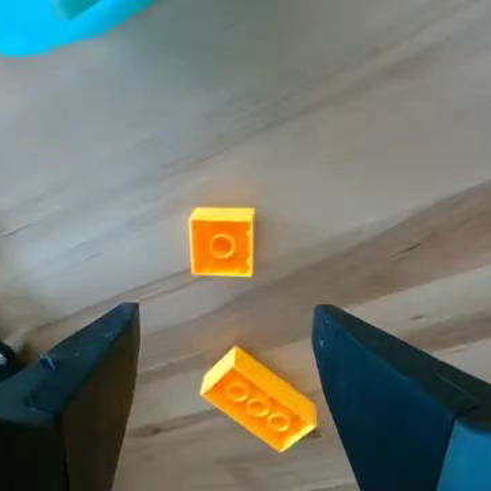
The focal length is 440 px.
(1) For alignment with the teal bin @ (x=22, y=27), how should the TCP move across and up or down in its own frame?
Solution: 3.1 in to the left / 3.1 in up
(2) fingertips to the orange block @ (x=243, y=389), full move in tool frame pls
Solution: 0.7 in to the right / 4.5 in down / 4.9 in forward
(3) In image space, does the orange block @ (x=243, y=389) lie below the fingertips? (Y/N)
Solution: Y
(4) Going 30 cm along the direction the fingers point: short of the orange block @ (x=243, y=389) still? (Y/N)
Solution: N
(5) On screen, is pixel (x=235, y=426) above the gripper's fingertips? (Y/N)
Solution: N
